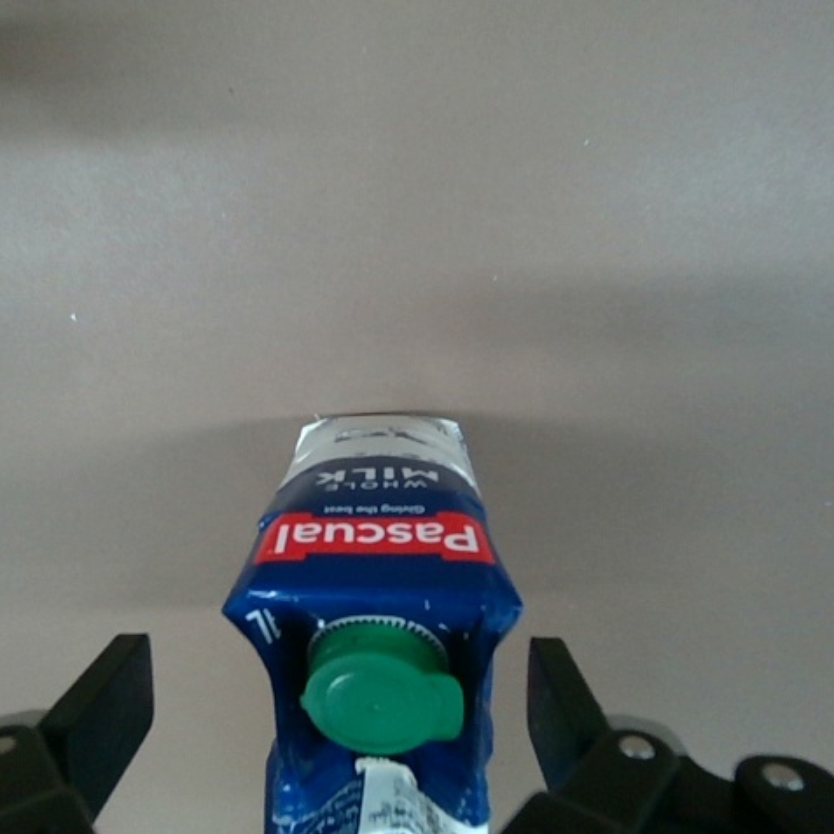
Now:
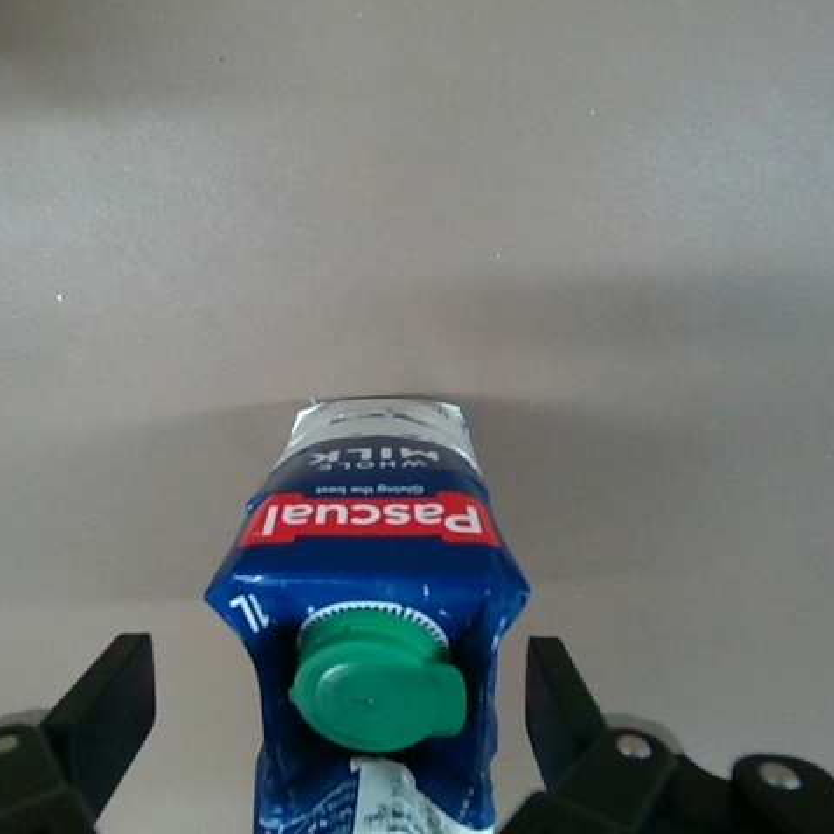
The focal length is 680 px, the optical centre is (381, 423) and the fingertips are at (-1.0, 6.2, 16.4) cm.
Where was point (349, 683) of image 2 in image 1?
[356, 690]
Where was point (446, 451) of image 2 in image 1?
[445, 471]
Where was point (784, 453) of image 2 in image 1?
[772, 467]
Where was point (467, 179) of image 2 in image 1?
[467, 204]
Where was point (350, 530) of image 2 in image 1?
[356, 548]
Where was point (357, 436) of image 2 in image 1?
[361, 455]
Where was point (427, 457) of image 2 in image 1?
[427, 477]
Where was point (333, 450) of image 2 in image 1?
[338, 469]
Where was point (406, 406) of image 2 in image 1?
[407, 424]
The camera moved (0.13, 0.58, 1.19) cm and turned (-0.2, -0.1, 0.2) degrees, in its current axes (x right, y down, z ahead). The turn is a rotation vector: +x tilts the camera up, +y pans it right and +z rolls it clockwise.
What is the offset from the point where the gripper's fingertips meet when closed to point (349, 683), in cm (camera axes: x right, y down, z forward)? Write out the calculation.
Match in image 1: (356, 690)
Lens distortion: small
With the camera's turn undone = (356, 690) rotated by (0.2, 0.1, -0.2) degrees = (358, 687)
Disparity in x = 358 - 349 = 9 px, too small to triangulate
Depth ≈ 12.8 cm
Right of the camera = (x - centre x) * depth / focal length = (349 - 381) * 12.8 / 680 = -0.6 cm
Down from the camera = (y - centre y) * depth / focal length = (683 - 423) * 12.8 / 680 = 4.9 cm
Offset = (right, down, depth) - fingertips = (-0.6, 4.9, 12.8) - (-1.0, 6.2, 16.4) = (0.4, -1.3, -3.6) cm
Between the fingers? maybe
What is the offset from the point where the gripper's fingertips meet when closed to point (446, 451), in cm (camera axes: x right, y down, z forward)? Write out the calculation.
Match in image 1: (445, 471)
Lens distortion: small
With the camera's turn undone = (445, 471) rotated by (0.2, 0.1, -0.2) degrees = (446, 468)
Disparity in y = 468 - 451 = 17 px
Pixels from centre = 468 - 423 = 45 px
Depth = (focal length * move down - pixels from centre * move ahead) / disparity = (680 * 0.58 - 45 * 1.19) / 17 = (394.4 - 53.55) / 17 = 340.85 / 17 = 20.1 cm
Right of the camera = (x - centre x) * depth / focal length = (446 - 381) * 20.1 / 680 = 1.9 cm
Down from the camera = (y - centre y) * depth / focal length = (451 - 423) * 20.1 / 680 = 0.8 cm
Offset = (right, down, depth) - fingertips = (1.9, 0.8, 20.1) - (-1.0, 6.2, 16.4) = (2.9, -5.4, 3.7) cm
Between the fingers? no
